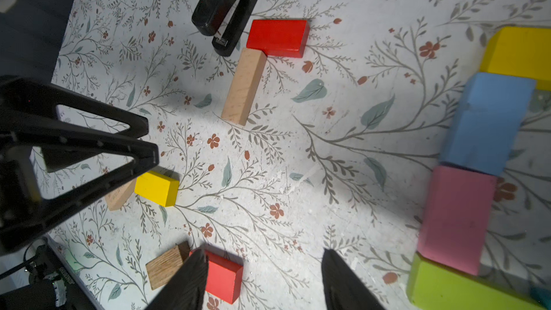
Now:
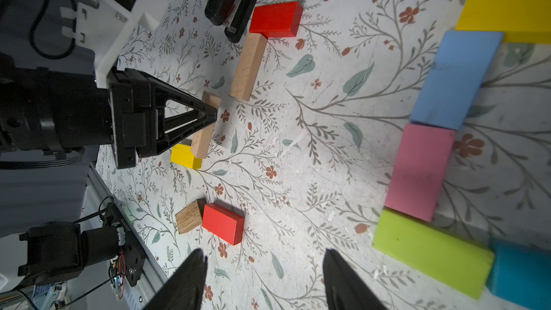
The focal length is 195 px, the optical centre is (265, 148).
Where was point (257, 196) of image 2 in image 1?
[259, 239]
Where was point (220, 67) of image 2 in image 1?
[205, 83]
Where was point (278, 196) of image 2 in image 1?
[287, 240]
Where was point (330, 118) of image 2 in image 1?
[347, 152]
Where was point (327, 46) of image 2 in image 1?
[340, 72]
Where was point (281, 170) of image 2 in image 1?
[289, 209]
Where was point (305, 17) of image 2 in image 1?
[313, 38]
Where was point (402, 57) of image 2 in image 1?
[425, 92]
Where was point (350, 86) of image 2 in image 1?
[369, 118]
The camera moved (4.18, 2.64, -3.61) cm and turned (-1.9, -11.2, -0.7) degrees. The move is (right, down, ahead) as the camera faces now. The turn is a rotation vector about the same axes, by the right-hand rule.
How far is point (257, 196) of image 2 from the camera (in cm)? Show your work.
Same point in image 1: (259, 239)
Lens distortion: small, but non-square pixels can throw off triangulation
Depth by eye ≈ 23.5 cm
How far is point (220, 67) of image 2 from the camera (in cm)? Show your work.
Same point in image 1: (205, 83)
Lens distortion: small
Corrected for the turn = (205, 83) rotated by (1.9, 11.2, 0.7) degrees = (245, 78)
Shift in x = 245 − 220 = 25 px
Pixels from centre = 245 − 265 = -20 px
Depth = (focal length × move right − pixels from centre × move ahead) / shift = (195 × 4.18 − (-20) × (-3.61)) / 25 = (815.1 − 72.2) / 25 = 742.9 / 25 = 29.7 cm
